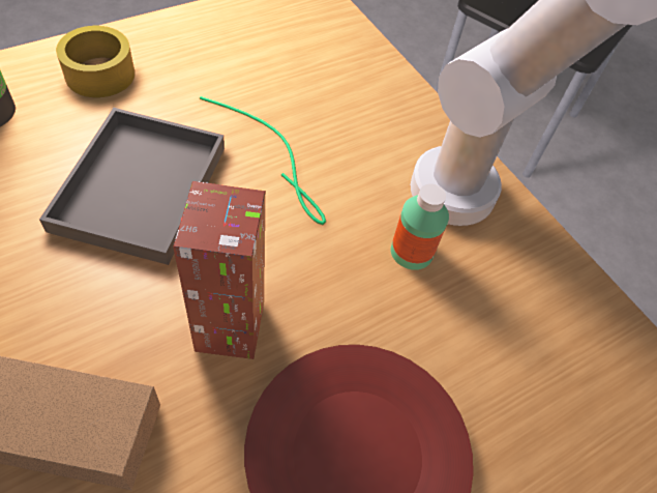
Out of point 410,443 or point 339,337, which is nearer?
point 410,443

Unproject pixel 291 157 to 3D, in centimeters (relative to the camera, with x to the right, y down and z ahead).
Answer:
(-5.1, -12.1, 84.7)

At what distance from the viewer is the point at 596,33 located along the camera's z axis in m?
0.54

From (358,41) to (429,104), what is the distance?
172mm

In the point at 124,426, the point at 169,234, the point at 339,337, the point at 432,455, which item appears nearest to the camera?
the point at 124,426

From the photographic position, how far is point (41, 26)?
223.5 centimetres

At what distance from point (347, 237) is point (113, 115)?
14.12 inches

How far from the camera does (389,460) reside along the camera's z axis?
629 millimetres

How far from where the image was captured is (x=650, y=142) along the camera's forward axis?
7.171 ft

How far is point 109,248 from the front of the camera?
2.431 ft

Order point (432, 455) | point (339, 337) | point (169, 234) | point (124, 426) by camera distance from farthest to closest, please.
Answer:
point (169, 234) → point (339, 337) → point (432, 455) → point (124, 426)

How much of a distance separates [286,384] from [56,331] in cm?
26.0

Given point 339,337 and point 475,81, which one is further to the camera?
point 339,337

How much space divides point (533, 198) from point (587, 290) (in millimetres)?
151

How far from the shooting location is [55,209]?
74.8 centimetres

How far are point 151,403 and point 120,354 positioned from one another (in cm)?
9.2

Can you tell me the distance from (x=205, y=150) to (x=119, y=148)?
0.11m

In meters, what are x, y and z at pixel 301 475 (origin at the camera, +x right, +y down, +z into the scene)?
(-0.027, 0.227, 0.612)

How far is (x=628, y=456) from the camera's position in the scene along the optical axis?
0.66m

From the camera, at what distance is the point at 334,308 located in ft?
2.38

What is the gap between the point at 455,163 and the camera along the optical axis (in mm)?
757

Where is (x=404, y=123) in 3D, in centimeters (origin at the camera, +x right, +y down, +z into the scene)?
(11.2, -18.1, 91.2)
